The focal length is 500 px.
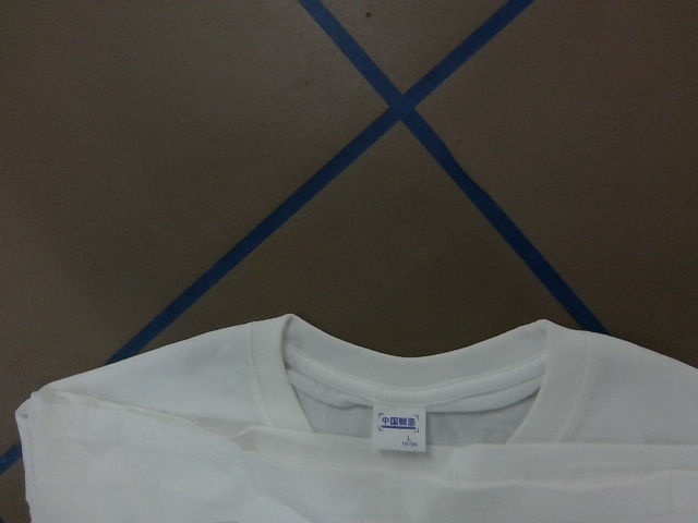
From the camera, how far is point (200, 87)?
32.7 cm

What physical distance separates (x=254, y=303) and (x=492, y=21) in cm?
21.9

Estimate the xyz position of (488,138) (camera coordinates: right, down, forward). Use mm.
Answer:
(79, -70, 291)

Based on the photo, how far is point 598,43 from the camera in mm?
281

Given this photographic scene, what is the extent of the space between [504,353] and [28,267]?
31.9 cm

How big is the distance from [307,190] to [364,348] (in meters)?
0.102

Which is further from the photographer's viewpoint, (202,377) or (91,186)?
(91,186)

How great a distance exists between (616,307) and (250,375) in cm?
21.3

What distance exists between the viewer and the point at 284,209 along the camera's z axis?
31.3 cm

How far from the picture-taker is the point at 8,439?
1.144 feet

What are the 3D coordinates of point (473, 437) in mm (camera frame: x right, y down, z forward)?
(70, 101, 287)

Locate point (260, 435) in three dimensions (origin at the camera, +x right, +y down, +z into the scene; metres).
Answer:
(-0.054, 0.105, 0.301)

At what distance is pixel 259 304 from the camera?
313 mm

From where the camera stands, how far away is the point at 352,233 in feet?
0.999

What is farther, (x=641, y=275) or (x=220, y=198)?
(x=220, y=198)

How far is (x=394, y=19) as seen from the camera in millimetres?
303

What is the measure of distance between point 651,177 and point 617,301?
0.230 ft

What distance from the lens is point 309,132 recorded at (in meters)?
0.312

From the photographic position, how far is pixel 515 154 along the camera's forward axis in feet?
0.944

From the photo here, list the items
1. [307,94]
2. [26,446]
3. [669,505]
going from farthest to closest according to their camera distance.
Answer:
[26,446] → [307,94] → [669,505]

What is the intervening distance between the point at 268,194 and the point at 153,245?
8.5 cm

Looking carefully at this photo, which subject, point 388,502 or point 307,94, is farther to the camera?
point 307,94

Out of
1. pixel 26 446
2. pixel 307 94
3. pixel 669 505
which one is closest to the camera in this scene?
pixel 669 505
